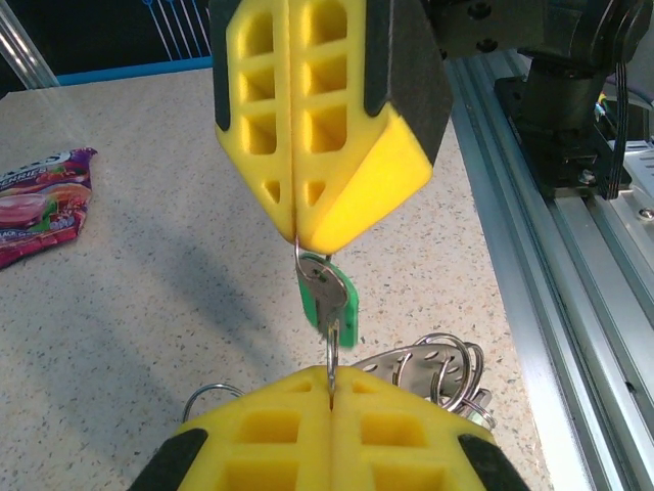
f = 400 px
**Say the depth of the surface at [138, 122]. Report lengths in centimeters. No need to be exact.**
53 cm

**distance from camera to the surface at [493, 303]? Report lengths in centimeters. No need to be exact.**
27 cm

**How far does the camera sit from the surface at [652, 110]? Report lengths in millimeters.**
376 mm

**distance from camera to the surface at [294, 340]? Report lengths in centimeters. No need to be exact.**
28 cm

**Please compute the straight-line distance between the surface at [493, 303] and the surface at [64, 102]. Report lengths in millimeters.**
672 mm

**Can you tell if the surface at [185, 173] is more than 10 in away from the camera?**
yes

